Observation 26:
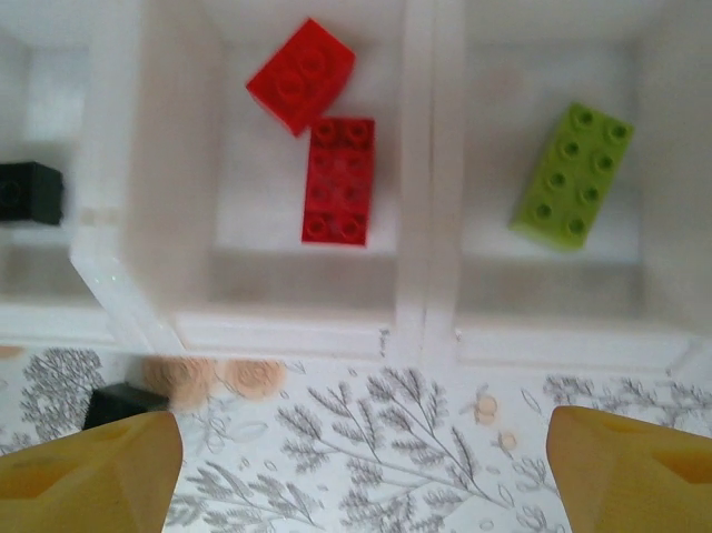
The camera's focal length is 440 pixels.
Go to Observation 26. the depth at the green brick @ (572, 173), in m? 0.199 m.
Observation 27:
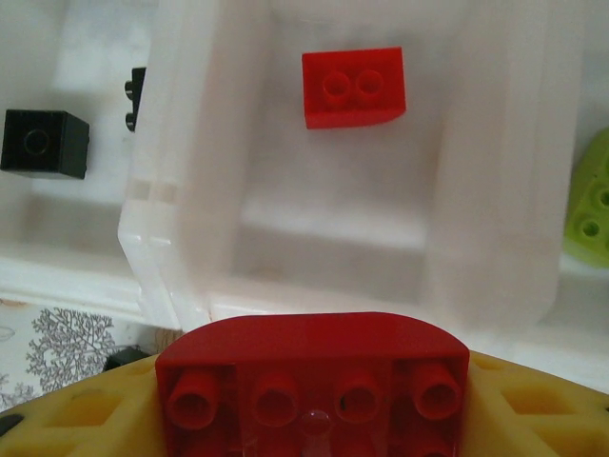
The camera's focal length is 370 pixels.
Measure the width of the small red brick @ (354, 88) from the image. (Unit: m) 0.047 m.
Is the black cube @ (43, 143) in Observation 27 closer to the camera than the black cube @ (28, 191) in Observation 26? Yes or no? Yes.
